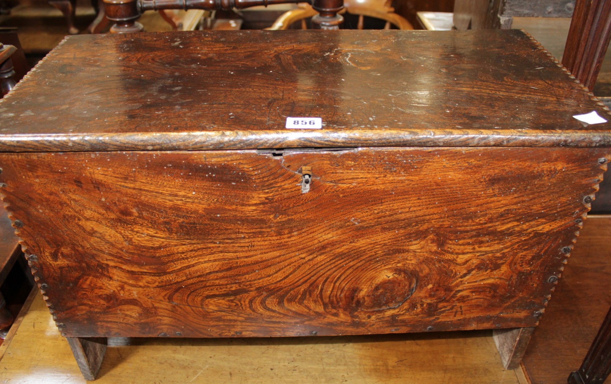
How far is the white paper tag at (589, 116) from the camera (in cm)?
96.8
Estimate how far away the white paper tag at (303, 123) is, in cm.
93.8
